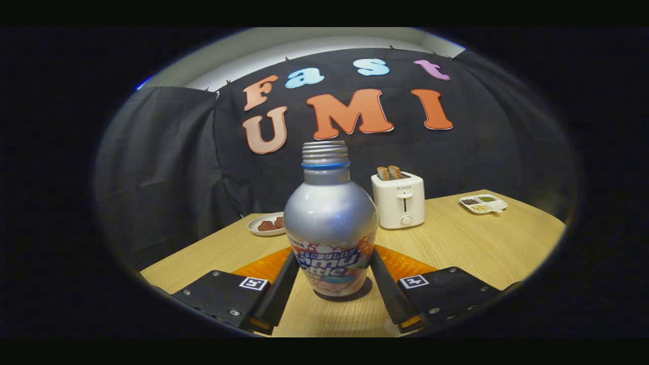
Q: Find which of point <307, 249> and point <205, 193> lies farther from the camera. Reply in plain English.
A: Looks like point <205, 193>.
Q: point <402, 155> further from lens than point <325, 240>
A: Yes
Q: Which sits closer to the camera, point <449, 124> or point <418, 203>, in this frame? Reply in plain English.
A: Point <418, 203> is nearer.
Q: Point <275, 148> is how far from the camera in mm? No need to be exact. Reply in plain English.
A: The depth is 930 mm.
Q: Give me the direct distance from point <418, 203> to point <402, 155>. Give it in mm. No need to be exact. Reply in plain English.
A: Approximately 404 mm.
